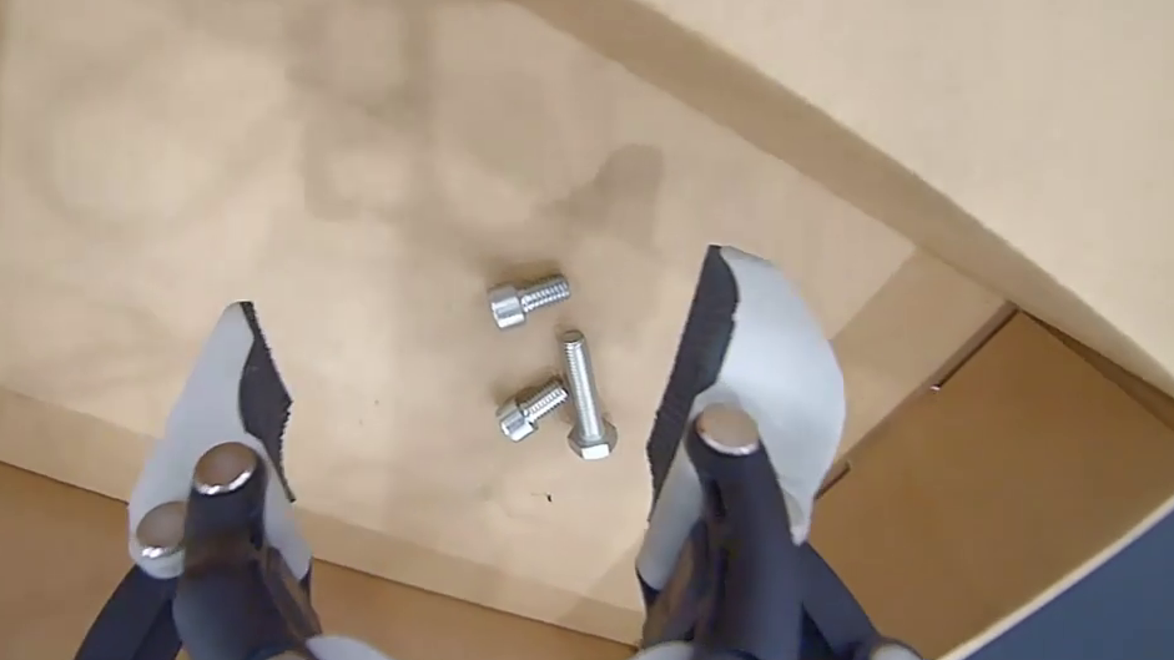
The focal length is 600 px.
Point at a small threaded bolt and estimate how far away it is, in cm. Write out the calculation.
Location: (508, 303)
Edge pixels: (490, 310), (569, 290)
Size in the image = sqrt((569 - 490)**2 + (310 - 290)**2) = 81 px
Real size ~ 2.2 cm
Depth = focal length * real size / size in the image = 600 * 2.2 / 81 = 16.3 cm
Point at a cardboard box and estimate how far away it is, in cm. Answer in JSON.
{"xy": [130, 84], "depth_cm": 13.8}
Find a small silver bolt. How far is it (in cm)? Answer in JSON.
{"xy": [590, 436], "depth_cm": 18.4}
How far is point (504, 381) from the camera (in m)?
0.185
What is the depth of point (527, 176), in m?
0.151
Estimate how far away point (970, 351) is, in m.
0.181
